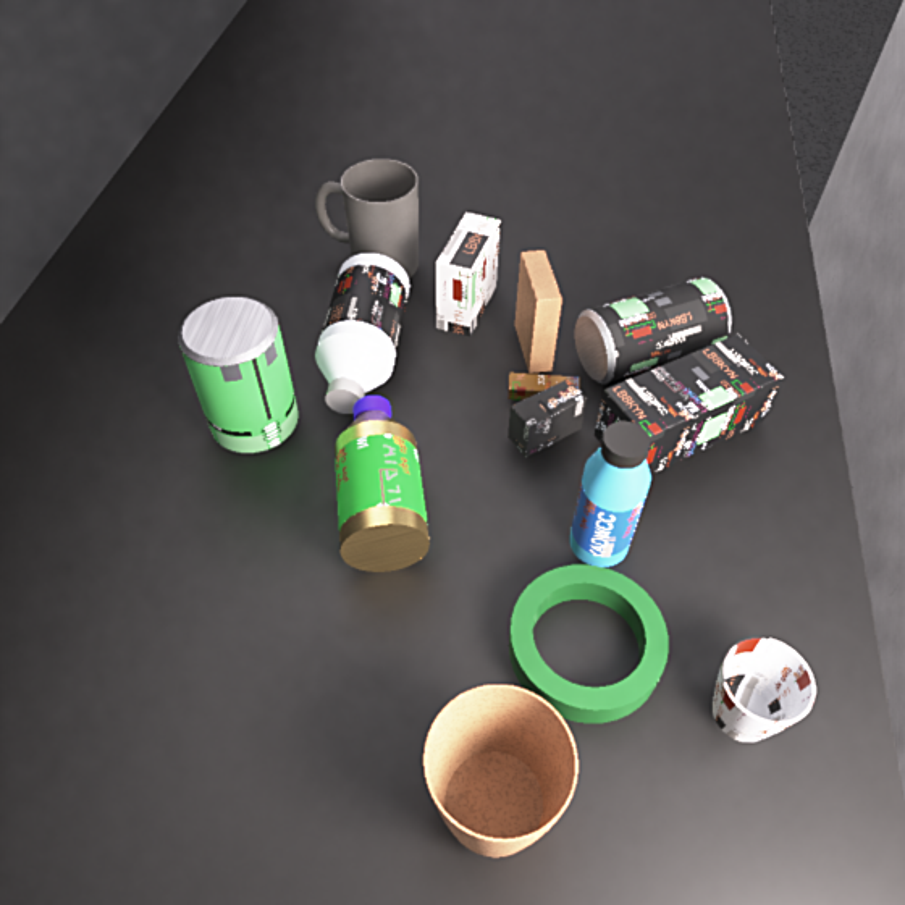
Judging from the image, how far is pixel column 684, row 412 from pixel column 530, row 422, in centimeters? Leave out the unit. 11.8
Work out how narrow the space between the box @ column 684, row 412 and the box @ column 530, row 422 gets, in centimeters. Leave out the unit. 1.2
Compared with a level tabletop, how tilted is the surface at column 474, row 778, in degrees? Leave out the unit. 0
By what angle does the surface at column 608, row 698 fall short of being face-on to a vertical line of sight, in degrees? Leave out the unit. 1
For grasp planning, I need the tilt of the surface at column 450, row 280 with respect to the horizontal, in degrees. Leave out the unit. 90
